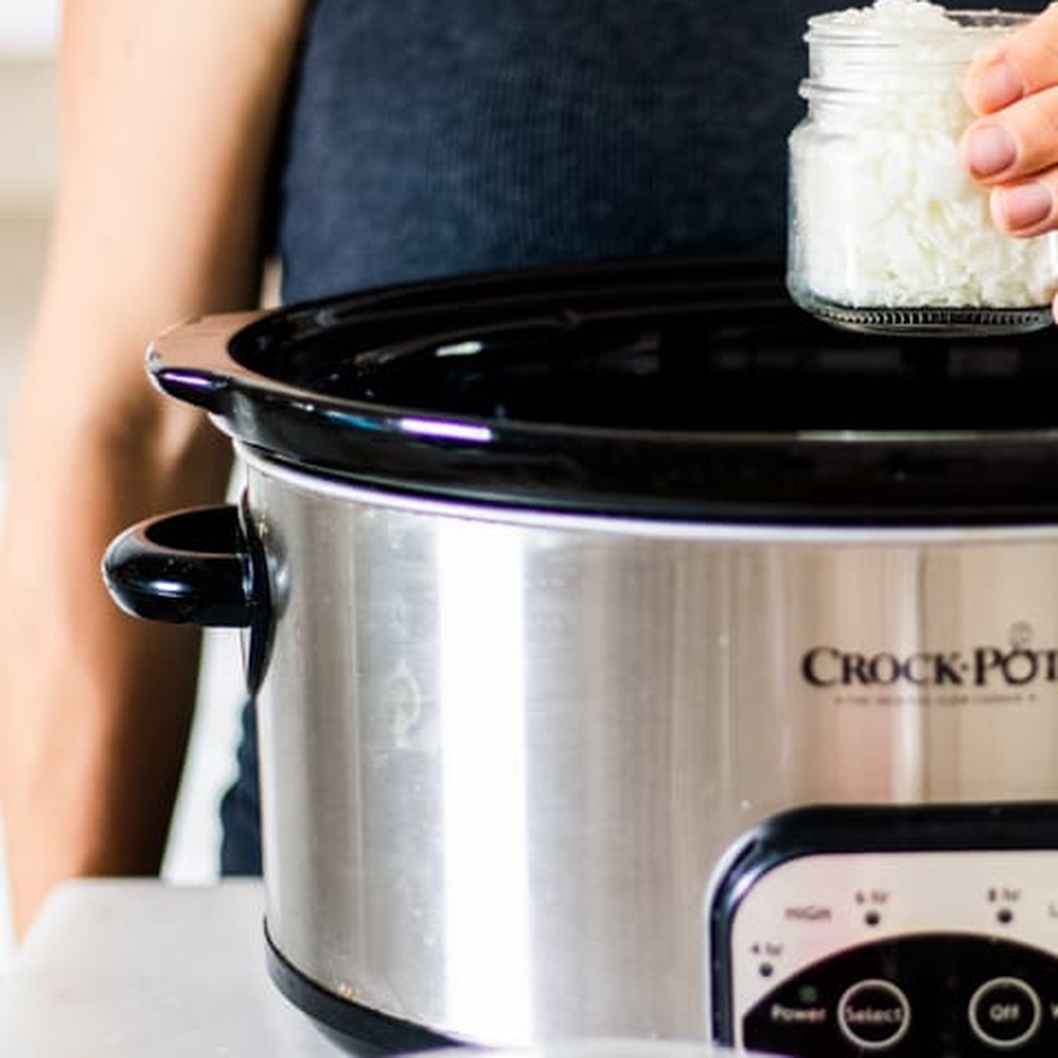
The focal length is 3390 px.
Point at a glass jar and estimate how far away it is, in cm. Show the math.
Position in the image: (904, 184)
Opposite edges: (856, 12), (948, 333)
Size in pixels = √((948 - 856)² + (333 - 12)²) = 334 px
True size ≈ 9.2 cm
Depth = focal length · true size / size in pixels = 3390 · 9.2 / 334 = 93.4 cm
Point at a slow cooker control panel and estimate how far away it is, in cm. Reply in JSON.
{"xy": [942, 937], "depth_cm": 79.9}
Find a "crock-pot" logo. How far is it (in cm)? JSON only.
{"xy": [937, 666], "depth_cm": 78.4}
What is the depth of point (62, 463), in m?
1.175
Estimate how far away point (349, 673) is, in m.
0.839
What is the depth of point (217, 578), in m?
0.874
